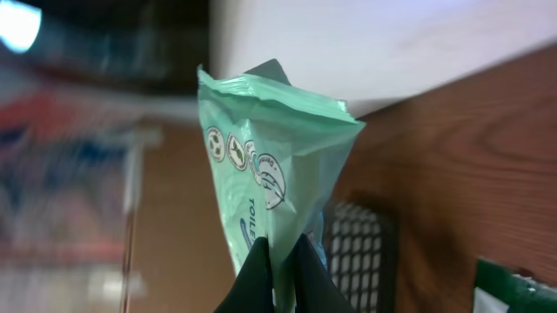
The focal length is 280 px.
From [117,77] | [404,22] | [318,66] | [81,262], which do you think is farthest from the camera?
[117,77]

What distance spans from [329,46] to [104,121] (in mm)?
741

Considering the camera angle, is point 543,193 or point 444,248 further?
point 444,248

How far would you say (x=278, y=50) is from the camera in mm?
389

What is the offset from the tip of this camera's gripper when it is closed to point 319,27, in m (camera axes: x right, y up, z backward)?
(0.051, 0.182, -0.228)

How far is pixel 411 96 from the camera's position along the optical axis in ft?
1.788

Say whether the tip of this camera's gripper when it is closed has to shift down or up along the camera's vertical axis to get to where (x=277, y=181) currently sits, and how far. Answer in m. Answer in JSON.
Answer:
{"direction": "up", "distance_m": 0.027}

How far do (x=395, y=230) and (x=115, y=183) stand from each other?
2.485 feet

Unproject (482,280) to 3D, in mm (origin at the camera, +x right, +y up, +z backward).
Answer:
(283, -171, -383)

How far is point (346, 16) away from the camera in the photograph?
0.298 meters

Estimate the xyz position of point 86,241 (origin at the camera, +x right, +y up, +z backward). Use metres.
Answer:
(-0.528, -0.240, -0.780)

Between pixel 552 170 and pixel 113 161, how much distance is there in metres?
0.942

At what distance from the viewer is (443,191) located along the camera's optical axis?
1.517ft

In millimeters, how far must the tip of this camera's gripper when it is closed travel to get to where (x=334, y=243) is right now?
450

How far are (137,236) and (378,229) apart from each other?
0.656 metres

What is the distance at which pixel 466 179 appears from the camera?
42.4 cm

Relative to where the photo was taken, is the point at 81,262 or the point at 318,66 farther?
the point at 81,262

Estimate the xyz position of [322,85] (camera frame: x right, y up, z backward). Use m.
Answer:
(0.086, 0.129, -0.521)

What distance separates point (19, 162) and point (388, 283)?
3.206ft

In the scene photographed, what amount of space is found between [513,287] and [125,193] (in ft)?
2.864

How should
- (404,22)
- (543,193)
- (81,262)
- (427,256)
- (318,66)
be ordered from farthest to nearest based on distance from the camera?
(81,262), (427,256), (318,66), (543,193), (404,22)

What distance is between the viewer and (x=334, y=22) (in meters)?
0.311

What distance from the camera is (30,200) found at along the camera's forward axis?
76.3cm

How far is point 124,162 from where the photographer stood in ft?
2.732

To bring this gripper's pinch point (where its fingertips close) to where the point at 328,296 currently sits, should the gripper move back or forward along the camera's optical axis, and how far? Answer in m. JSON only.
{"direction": "back", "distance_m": 0.037}

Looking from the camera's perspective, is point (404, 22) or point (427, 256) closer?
point (404, 22)

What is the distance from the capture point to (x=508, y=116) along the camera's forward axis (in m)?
0.369
